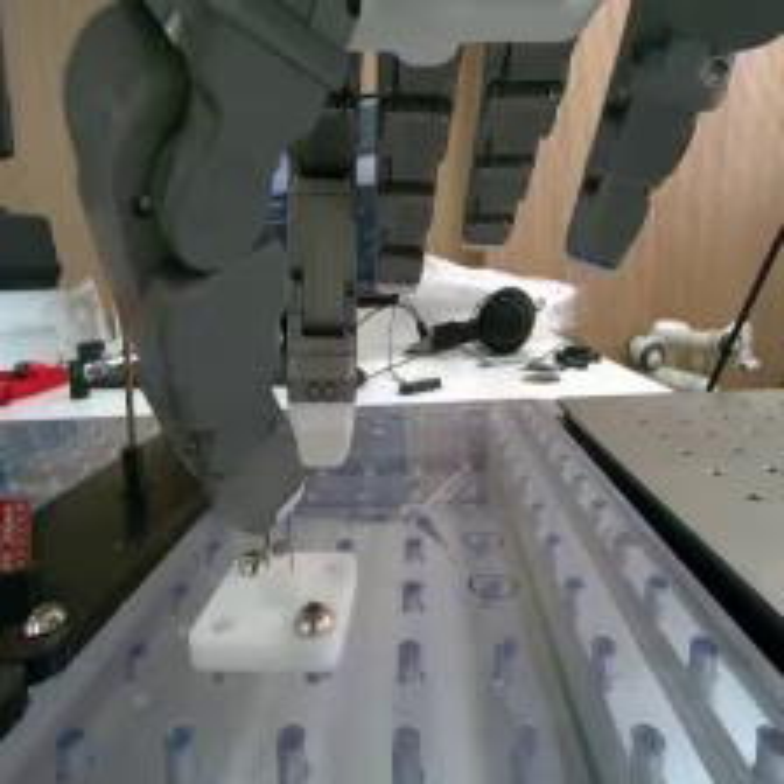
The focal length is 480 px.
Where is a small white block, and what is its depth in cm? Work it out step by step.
Pixel: (250, 621)
Edge pixels: (204, 612), (351, 612)
Apparent size = 351 - 204 = 147 px
Actual size ~ 4.0 cm
Distance = focal length * actual size / apparent size = 480 * 4.0 / 147 = 13.1 cm
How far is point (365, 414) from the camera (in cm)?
33.4
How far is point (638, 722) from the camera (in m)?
0.102
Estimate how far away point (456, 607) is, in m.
0.141
